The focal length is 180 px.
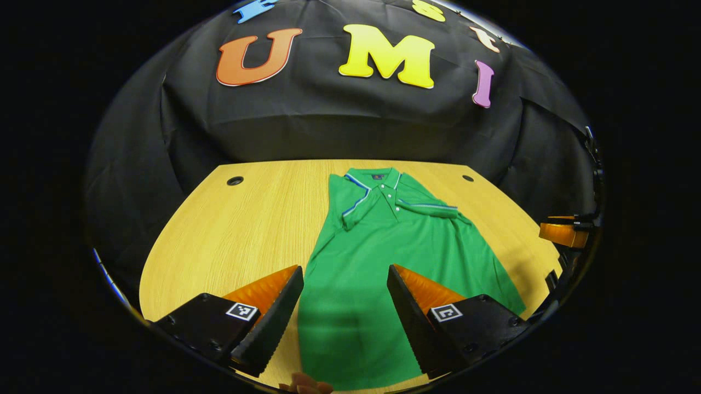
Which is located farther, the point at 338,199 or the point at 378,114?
the point at 378,114

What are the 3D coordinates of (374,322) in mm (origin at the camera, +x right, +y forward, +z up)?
(29, 152, -158)

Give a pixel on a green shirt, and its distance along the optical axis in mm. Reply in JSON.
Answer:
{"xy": [383, 257], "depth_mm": 231}

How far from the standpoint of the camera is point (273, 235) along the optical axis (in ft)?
0.828

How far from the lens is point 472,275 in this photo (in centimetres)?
19.2

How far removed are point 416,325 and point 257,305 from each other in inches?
3.65

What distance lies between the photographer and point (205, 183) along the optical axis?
369mm

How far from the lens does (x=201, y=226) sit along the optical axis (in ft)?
0.791

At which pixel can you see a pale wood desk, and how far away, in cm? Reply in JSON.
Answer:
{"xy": [240, 224], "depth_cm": 26.6}

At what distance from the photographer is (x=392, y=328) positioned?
0.144m

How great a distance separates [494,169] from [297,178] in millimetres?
875

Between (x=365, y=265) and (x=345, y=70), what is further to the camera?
(x=345, y=70)

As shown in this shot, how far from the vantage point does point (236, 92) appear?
321mm

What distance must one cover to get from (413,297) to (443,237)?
0.214 metres

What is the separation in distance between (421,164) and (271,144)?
0.471 meters

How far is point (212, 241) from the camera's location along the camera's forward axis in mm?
221

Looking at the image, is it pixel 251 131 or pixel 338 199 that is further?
pixel 251 131

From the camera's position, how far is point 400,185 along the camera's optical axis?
382 millimetres

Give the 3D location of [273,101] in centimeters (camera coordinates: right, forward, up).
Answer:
(-20.6, 36.9, 30.4)
